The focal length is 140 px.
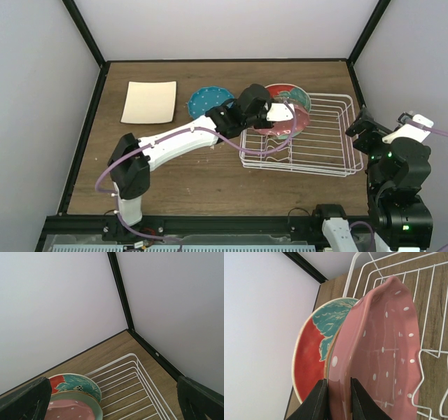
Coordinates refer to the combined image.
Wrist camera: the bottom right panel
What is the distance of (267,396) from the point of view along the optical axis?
1.577 ft

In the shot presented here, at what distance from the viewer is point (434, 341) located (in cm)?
26.9

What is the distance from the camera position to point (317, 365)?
20.7 centimetres

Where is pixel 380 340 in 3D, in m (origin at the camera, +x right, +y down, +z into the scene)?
(0.048, 0.003, 0.151)

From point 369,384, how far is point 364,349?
1.44 inches

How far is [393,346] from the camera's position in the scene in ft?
0.57

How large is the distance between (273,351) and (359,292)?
1.216 feet

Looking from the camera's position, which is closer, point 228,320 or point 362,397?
point 362,397

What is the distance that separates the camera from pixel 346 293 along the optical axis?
0.33 metres

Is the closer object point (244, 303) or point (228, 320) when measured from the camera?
point (228, 320)

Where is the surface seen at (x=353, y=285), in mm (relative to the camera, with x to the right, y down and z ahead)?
(58, -183, 482)

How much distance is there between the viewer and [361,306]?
9.0cm

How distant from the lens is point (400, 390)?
7.52 inches

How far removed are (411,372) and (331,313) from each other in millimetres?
151

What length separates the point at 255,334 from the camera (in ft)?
1.52

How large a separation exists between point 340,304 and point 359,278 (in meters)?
0.18

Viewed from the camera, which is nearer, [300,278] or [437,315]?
[437,315]
